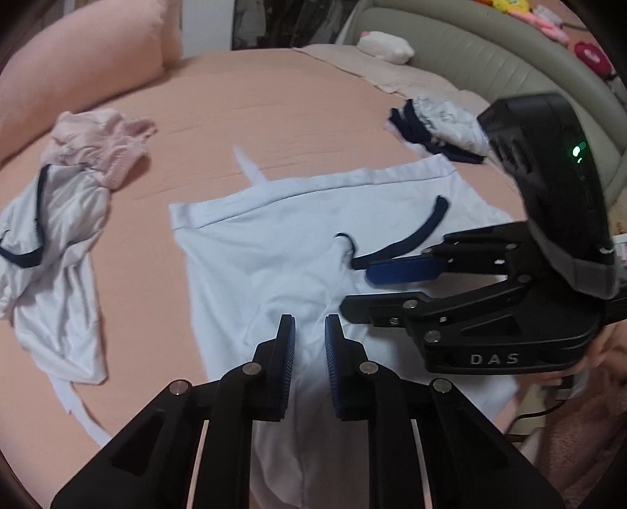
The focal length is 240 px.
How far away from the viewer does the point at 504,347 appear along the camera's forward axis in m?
0.061

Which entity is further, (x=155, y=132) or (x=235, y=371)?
(x=155, y=132)

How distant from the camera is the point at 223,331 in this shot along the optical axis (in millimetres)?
141

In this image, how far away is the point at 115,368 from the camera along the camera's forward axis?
0.115 m

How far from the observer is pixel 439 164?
0.298 m

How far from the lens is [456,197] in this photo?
26.3 cm

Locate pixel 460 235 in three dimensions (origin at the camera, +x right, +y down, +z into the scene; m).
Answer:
(0.111, -0.018, 0.151)

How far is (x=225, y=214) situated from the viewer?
0.628 ft

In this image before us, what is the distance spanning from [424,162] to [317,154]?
15.5 centimetres

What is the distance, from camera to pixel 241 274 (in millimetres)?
164

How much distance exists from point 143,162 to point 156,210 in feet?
0.359

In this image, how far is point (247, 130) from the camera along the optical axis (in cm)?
30.1

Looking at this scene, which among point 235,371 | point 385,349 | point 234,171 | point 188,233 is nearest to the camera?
point 235,371

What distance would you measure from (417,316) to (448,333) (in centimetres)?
1.9

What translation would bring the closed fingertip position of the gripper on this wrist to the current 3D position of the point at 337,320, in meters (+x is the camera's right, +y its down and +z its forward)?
(0.015, -0.004, -0.012)

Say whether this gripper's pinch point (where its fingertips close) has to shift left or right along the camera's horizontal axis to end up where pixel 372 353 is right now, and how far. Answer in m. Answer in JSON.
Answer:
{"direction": "right", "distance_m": 0.041}

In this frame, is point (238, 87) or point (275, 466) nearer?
point (275, 466)

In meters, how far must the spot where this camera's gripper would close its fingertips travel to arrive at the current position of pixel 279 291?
0.037

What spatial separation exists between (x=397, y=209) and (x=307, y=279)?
12.8 cm

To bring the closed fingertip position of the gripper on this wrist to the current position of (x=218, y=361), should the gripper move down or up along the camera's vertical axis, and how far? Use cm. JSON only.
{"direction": "down", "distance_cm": 2.7}

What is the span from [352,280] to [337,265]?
0.61 inches

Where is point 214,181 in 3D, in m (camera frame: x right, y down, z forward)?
(-0.098, -0.082, 0.231)

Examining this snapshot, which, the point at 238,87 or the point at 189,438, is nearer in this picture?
the point at 189,438

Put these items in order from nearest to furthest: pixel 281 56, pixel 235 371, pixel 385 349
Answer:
pixel 235 371 → pixel 385 349 → pixel 281 56

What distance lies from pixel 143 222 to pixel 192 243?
0.076 meters

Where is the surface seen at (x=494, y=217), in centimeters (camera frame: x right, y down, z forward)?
(24.4, -5.6, 24.5)

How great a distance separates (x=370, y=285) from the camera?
17.3 cm
